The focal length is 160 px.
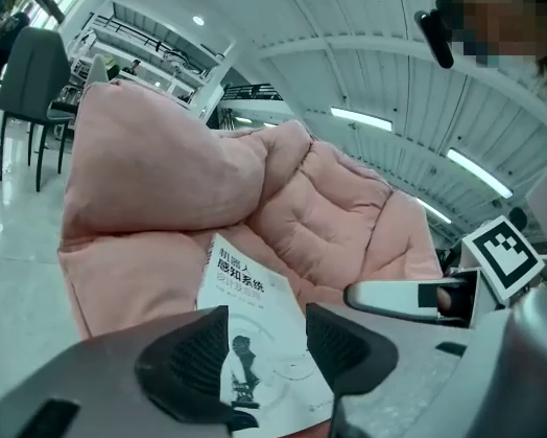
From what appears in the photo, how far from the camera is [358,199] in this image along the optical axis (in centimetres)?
52.8

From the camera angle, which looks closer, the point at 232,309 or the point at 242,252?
the point at 232,309

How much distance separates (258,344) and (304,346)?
93 millimetres

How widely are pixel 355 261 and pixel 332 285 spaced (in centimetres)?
10.5

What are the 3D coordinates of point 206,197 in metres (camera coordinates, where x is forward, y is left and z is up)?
(0.217, 0.097, 0.033)

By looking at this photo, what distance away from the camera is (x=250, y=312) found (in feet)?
0.61

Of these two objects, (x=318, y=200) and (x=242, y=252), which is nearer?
(x=242, y=252)

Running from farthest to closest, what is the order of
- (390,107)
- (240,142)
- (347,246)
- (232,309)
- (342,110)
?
1. (342,110)
2. (390,107)
3. (347,246)
4. (240,142)
5. (232,309)

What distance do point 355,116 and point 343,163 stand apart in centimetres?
297.6

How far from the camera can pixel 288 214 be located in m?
0.47

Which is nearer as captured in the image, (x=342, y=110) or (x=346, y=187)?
(x=346, y=187)

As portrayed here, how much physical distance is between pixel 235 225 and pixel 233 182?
0.380 feet

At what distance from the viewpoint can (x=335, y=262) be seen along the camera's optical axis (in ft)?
1.39

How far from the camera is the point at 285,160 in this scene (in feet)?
1.60

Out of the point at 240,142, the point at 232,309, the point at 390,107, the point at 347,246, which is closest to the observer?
the point at 232,309

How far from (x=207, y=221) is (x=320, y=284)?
0.33 m

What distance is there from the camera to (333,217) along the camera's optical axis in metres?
0.51

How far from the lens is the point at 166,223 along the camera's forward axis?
0.17m

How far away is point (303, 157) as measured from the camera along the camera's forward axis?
568 millimetres

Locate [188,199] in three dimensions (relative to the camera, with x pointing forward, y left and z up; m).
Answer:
(0.186, 0.109, 0.027)

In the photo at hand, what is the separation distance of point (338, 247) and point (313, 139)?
0.45m

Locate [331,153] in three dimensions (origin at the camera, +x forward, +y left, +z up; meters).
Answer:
(0.574, -0.224, 0.255)

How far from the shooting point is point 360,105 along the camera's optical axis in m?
2.62
